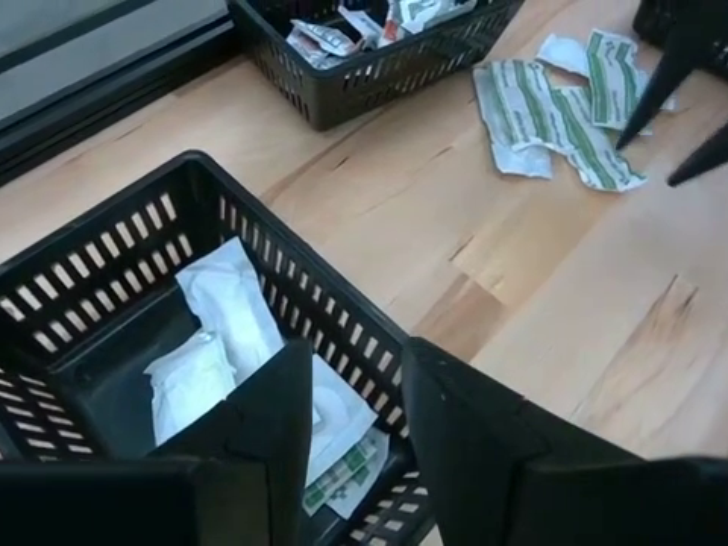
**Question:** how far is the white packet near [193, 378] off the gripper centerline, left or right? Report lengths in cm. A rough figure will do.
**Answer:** left: 6 cm

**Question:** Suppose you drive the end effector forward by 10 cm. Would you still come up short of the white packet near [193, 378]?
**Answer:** no

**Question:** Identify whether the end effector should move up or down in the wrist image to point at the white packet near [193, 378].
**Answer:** down

